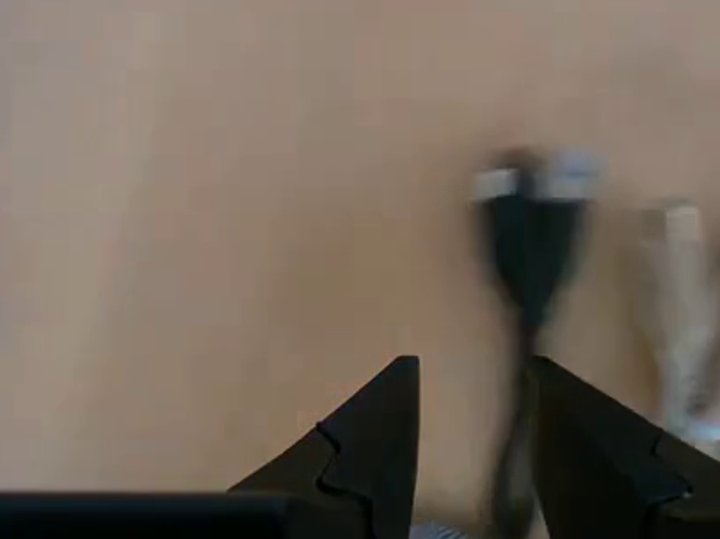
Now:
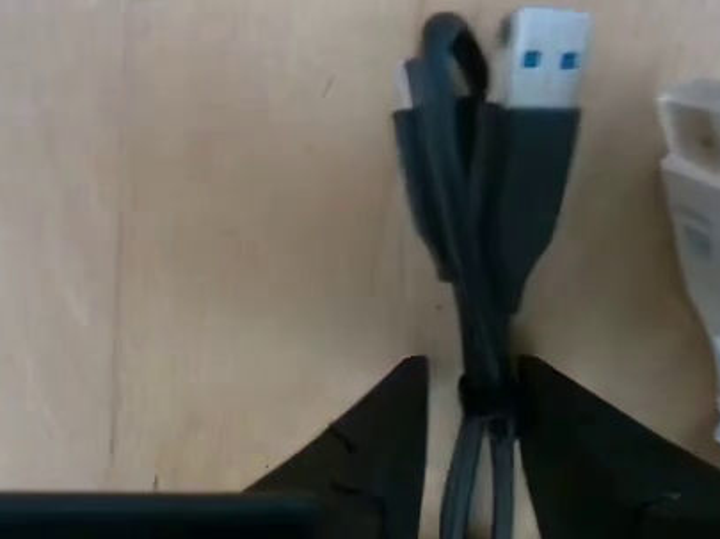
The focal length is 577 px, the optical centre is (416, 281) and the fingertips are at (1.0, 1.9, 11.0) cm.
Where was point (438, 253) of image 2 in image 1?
[507, 288]
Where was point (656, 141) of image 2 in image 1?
[636, 229]
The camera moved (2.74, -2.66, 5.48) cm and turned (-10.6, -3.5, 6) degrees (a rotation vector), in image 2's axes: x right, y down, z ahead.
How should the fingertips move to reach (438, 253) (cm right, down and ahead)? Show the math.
In image 1: (507, 288)
Lens distortion: small
With the camera's turn undone = (507, 288) rotated by (10.6, 3.5, -6) degrees = (540, 168)
Parallax in x = 540 - 438 = 102 px
Pixels from centre = 540 - 416 = 124 px
Depth = (focal length × move right - pixels from centre × move ahead) / parallax = (577 × 2.74 - 124 × 5.48) / 102 = (1580.98 - 679.52) / 102 = 901.46 / 102 = 8.8 cm
Right of the camera = (x - centre x) × depth / focal length = (438 - 416) × 8.8 / 577 = 0.3 cm
Down from the camera = (y - centre y) × depth / focal length = (253 - 281) × 8.8 / 577 = -0.4 cm
From the fingertips = (right, down, depth) - fingertips = (0.3, -0.4, 8.8) - (1.0, 1.9, 11.0) = (-0.7, -2.3, -2.2) cm
Between the fingers? no
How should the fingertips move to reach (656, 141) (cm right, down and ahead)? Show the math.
In image 1: (636, 229)
Lens distortion: small
With the camera's turn undone = (636, 229) rotated by (10.6, 3.5, -6) degrees = (674, 89)
Parallax in y = 89 - 141 = -52 px
Pixels from centre = 89 - 281 = -192 px
Depth = (focal length × move down - pixels from centre × move ahead) / parallax = (577 × (-2.66) - (-192) × 5.48) / (-52) = (-1534.82 - (-1052.16)) / (-52) = -482.66 / (-52) = 9.3 cm
Right of the camera = (x - centre x) × depth / focal length = (656 - 416) × 9.3 / 577 = 3.9 cm
Down from the camera = (y - centre y) × depth / focal length = (141 - 281) × 9.3 / 577 = -2.3 cm
From the fingertips = (right, down, depth) - fingertips = (3.9, -2.3, 9.3) - (1.0, 1.9, 11.0) = (2.9, -4.2, -1.7) cm
Between the fingers? no
